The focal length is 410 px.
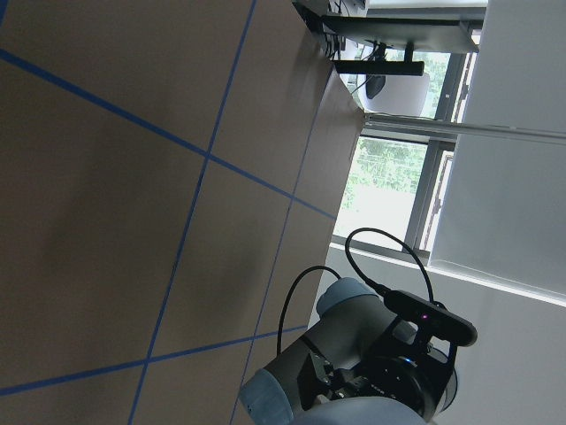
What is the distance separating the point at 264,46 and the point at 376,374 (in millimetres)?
639

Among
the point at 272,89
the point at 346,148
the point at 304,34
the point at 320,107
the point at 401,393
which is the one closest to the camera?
the point at 401,393

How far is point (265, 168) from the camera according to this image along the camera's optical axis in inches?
34.80

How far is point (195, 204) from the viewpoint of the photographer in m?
0.72

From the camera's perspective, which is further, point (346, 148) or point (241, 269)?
point (346, 148)

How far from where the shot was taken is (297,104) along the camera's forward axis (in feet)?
3.08

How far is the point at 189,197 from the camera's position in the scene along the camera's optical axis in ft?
2.31

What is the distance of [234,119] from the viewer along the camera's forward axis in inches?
30.10

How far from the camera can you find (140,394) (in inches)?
27.96

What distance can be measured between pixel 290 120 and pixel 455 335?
2.111ft

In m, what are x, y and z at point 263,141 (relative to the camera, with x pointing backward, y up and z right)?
(-0.859, 0.153, -0.040)

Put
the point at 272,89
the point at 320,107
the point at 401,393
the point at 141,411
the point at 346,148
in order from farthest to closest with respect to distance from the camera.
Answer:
1. the point at 346,148
2. the point at 320,107
3. the point at 272,89
4. the point at 141,411
5. the point at 401,393

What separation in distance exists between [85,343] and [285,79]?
0.63m

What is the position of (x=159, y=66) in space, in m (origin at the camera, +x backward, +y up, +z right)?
(-0.601, 0.216, -0.181)

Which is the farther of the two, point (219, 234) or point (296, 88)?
point (296, 88)

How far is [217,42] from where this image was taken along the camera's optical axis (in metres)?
0.68

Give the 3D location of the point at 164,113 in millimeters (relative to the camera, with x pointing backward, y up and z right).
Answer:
(-616, 151, -178)

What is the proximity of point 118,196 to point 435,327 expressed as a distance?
442 mm

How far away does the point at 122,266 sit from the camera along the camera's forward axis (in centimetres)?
61.6

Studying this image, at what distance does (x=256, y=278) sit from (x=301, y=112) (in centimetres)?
39.7

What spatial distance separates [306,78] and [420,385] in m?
0.74

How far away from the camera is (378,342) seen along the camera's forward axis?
446 mm

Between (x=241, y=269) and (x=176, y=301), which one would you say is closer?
(x=176, y=301)
